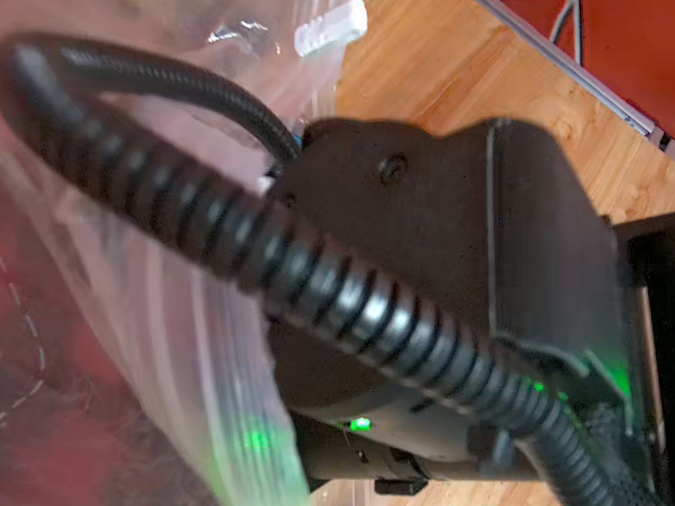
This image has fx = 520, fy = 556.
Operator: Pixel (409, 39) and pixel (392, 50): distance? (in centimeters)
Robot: Approx. 2.1 cm.
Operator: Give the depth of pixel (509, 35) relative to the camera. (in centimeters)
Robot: Approx. 47.1 cm.
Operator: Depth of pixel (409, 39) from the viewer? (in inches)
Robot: Approx. 17.4 in.
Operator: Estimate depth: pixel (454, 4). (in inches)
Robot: Approx. 18.6 in.
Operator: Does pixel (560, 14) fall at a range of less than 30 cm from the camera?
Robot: No.
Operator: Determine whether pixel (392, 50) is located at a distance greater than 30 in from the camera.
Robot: No.
